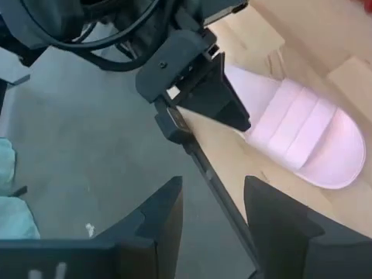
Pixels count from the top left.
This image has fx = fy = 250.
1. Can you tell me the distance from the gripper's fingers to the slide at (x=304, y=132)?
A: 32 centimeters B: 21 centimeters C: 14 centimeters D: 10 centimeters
B
